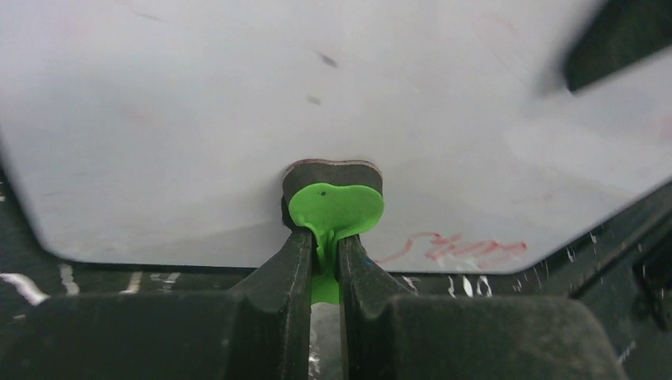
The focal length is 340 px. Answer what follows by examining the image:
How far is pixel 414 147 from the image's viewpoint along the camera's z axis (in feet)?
0.42

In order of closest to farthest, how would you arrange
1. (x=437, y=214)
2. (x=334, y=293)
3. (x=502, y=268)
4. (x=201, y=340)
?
(x=201, y=340)
(x=334, y=293)
(x=437, y=214)
(x=502, y=268)

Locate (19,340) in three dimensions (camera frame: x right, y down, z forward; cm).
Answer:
(-2.8, 1.3, 3.1)

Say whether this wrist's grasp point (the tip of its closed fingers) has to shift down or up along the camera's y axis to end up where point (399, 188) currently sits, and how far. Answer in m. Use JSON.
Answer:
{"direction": "up", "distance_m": 0.020}

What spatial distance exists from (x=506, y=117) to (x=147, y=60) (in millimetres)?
119

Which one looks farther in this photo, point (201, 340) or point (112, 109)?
point (112, 109)

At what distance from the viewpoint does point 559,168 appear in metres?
0.15

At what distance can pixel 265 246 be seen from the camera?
0.17 m

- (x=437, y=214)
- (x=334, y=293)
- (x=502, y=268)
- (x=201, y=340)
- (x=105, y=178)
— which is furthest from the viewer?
(x=502, y=268)

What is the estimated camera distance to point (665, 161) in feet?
0.55

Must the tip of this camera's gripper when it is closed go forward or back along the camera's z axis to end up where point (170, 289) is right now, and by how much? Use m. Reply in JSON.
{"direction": "forward", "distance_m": 0.023}

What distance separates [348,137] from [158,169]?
0.07 metres

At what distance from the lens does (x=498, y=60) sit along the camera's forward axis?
105 millimetres

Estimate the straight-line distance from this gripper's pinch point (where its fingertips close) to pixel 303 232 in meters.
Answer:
0.02

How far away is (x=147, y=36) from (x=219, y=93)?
0.075 ft

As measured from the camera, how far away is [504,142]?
0.441 feet

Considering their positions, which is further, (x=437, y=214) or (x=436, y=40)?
(x=437, y=214)

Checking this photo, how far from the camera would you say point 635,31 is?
9.3 cm

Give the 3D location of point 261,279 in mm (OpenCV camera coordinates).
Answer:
(-17, 22, 86)

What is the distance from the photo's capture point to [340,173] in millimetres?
119

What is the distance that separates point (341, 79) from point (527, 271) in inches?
9.83

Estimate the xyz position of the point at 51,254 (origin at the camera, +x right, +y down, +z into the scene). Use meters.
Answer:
(-0.127, 0.028, 0.154)

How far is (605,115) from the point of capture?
0.432 feet

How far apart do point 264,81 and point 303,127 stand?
0.065ft

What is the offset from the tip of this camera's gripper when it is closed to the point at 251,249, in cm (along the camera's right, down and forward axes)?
(-3.6, 1.0, 1.8)

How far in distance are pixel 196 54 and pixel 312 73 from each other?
0.104 ft

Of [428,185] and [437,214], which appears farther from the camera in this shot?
[437,214]
